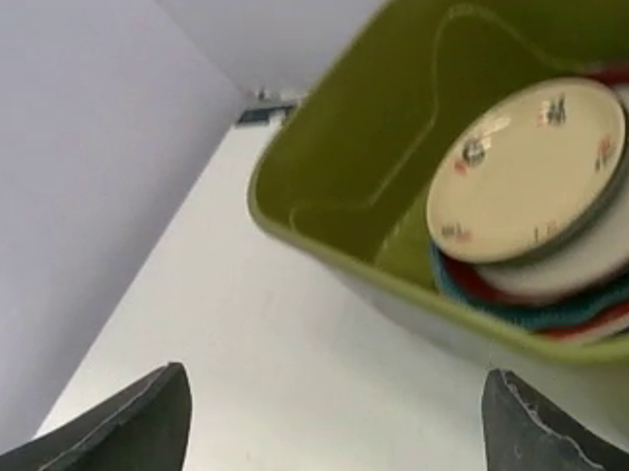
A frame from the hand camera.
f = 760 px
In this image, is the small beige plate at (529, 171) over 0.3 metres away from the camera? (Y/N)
Y.

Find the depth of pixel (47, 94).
Approx. 0.924 metres.

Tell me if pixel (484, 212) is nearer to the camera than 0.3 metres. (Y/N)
N.

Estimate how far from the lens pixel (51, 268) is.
Approx. 0.934 metres.

